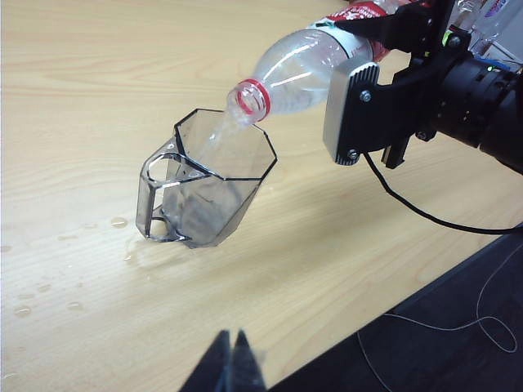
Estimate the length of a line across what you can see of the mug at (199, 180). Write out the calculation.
Physical size: about 8.9 cm
Endpoints: (153, 153), (247, 209)
Apparent size = sqrt((247 - 153)^2 + (209 - 153)^2) = 109 px
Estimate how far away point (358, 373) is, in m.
1.165
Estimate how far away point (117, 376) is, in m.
0.249
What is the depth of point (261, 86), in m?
0.282
